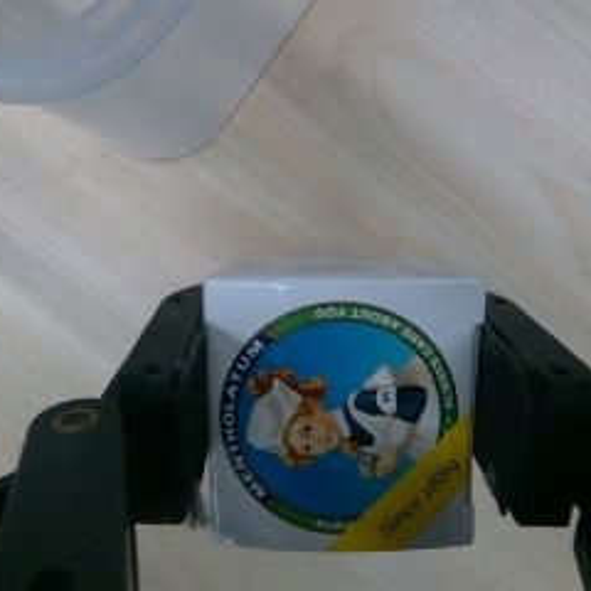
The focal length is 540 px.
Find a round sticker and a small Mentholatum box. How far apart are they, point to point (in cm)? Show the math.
Round sticker: at (336, 397), depth: about 8.1 cm
Small Mentholatum box: at (343, 333), depth: about 8.0 cm
Offset across the image: about 1.0 cm
Depth offset = 8.1 - 8.0 = 0.1 cm
Total distance = sqrt(offset across the image^2 + depth offset^2) = sqrt(1.0^2 + 0.1^2) = 1.0 cm
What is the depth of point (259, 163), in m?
0.187
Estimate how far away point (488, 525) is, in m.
0.194
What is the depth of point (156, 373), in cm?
7.3
